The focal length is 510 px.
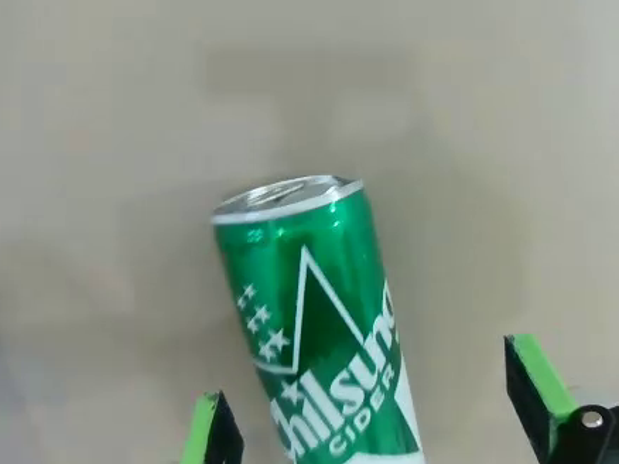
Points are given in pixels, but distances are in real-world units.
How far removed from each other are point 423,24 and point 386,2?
0.056 ft

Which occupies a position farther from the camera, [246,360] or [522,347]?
[246,360]

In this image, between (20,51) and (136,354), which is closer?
(20,51)

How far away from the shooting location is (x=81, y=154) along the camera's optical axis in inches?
7.34

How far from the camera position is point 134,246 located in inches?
7.74

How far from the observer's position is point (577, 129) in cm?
20.2

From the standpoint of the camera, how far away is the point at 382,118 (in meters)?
0.194

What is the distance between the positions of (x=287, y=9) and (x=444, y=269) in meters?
0.124

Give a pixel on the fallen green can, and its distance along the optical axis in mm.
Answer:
[315,340], 153 mm

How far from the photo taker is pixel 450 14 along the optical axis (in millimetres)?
186

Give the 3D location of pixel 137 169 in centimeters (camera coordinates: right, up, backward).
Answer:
(-6.7, 2.4, -19.0)

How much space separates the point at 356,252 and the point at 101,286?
0.111m

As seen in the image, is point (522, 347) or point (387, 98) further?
point (387, 98)

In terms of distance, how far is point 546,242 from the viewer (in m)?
0.212

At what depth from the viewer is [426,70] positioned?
7.51 inches

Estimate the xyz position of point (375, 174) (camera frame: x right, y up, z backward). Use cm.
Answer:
(2.6, 2.3, -19.8)

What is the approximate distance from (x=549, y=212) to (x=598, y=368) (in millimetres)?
96

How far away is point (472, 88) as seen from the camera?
0.194 metres
